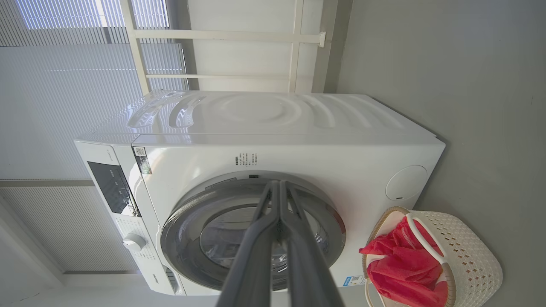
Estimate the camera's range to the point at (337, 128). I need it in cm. Estimated at 49.4 cm.
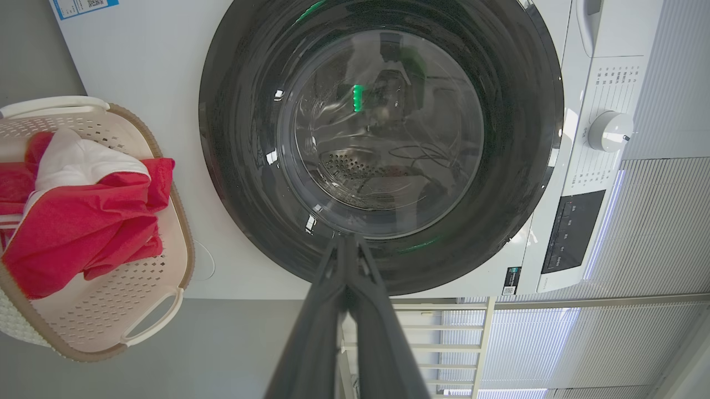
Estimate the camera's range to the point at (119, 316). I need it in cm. Estimated at 34.8 cm.
